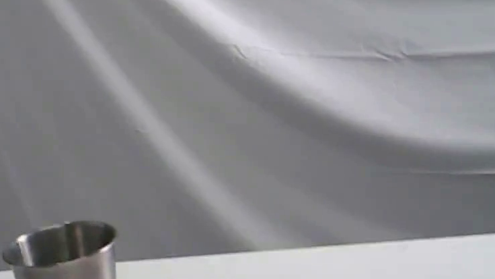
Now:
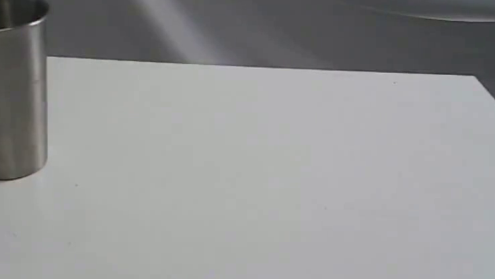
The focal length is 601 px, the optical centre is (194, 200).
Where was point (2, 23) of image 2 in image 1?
[76, 251]
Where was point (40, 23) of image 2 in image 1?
[109, 248]
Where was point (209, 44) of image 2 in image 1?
[267, 223]
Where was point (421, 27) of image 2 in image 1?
[474, 182]
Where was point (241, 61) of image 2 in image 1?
[301, 235]
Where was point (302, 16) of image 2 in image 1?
[353, 187]
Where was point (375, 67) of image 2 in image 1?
[437, 225]
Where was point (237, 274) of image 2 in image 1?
out of view
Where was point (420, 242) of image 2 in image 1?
out of view
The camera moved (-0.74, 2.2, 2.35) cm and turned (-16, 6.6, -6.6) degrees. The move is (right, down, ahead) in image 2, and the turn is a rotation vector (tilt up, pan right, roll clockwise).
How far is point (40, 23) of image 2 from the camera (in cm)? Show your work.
Same point in image 1: (109, 248)
Lens distortion: small
Without the rotation = (109, 248) rotated by (16, -6.6, 6.6) degrees = (39, 63)
Parallax in y = 63 − 23 = 40 px
Pixels from centre = 63 − 200 = -137 px
Depth = (focal length × move down − pixels from centre × move ahead) ÷ parallax = (601 × 2.2 − (-137) × 2.35) ÷ 40 = (1322.2 − (-321.95)) ÷ 40 = 1644.15 ÷ 40 = 41.1 cm
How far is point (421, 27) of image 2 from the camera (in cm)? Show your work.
Same point in image 1: (474, 182)
Lens distortion: small
Without the rotation = (474, 182) rotated by (16, -6.6, 6.6) degrees = (413, 42)
Parallax in y = 42 − 27 = 15 px
Pixels from centre = 42 − 200 = -158 px
Depth = (focal length × move down − pixels from centre × move ahead) ÷ parallax = (601 × 2.2 − (-158) × 2.35) ÷ 15 = (1322.2 − (-371.3)) ÷ 15 = 1693.5 ÷ 15 = 112.9 cm
